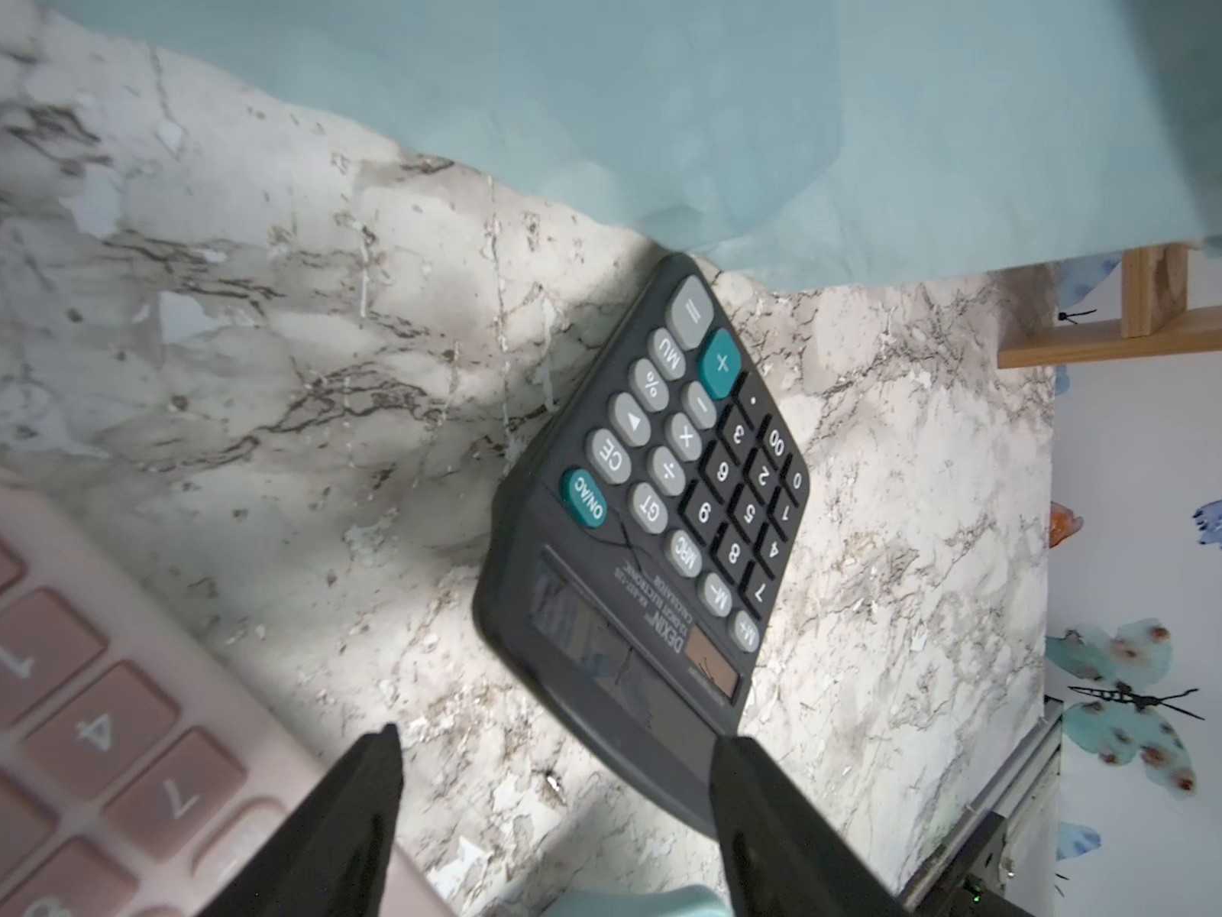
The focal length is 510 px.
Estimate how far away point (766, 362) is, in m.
0.22
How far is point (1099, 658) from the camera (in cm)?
53.4
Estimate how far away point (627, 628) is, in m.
0.13
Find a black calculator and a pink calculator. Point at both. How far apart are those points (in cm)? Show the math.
Black calculator: pixel (651, 498), depth ≈ 14.5 cm
Pink calculator: pixel (51, 769), depth ≈ 8.7 cm
Gap in the image plane ≈ 11.9 cm
Depth gap = 14.5 − 8.7 = 5.8 cm
Total distance = √(gap in the image plane² + depth gap²) = √(11.9² + 5.8²) = 13.2 cm
